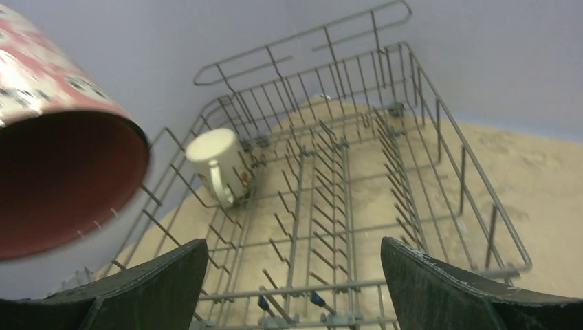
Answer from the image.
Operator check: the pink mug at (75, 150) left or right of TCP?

With respect to the fingers, the pink mug at (75, 150) is located on the left.

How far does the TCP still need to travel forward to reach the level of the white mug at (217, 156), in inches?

Along the tool axis, the white mug at (217, 156) sits beyond the tool tip by 13.0 in.

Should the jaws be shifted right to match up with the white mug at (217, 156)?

Nope.

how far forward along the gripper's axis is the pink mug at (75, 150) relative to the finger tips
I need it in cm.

The along-axis distance from the fingertips to the pink mug at (75, 150) works out to 5.2 cm.

